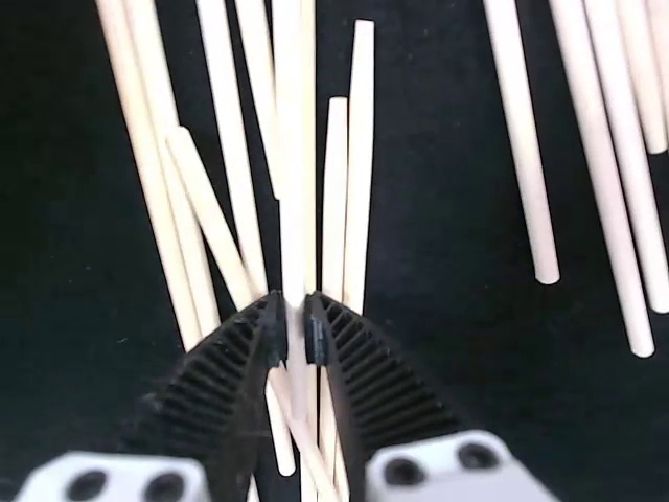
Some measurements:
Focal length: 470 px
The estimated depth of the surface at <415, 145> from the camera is 11.8 cm.
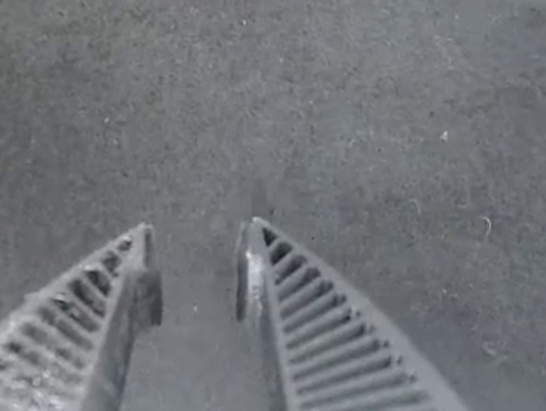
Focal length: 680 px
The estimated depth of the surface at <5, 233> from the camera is 17.0 cm.
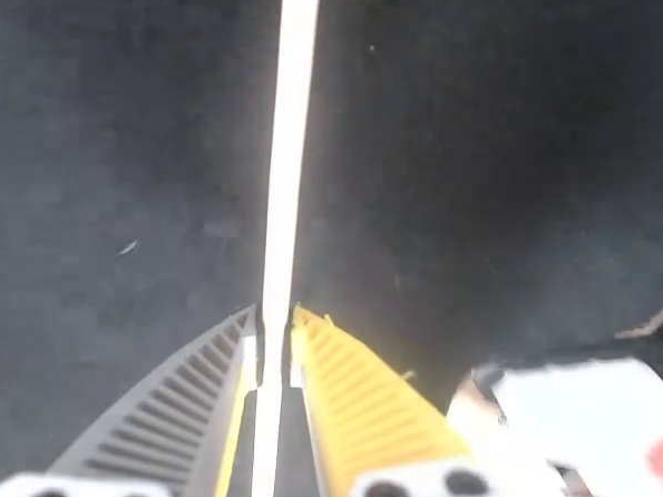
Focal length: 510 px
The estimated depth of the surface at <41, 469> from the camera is 19.1 cm.
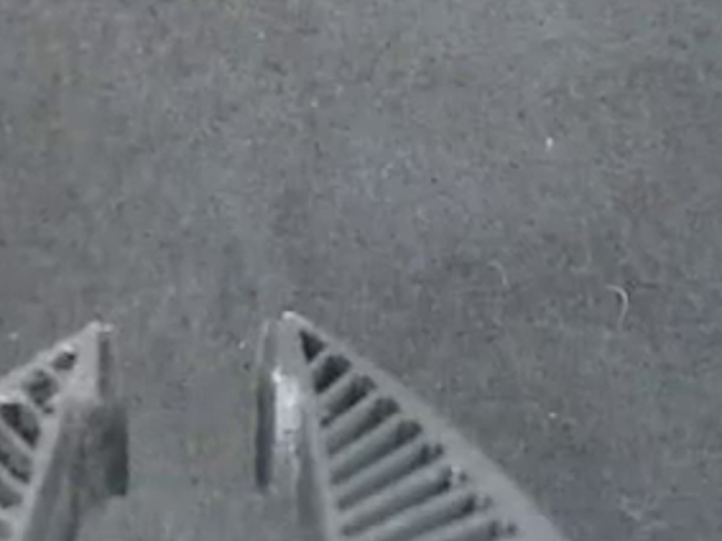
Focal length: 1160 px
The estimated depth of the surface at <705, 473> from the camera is 17.5 cm.
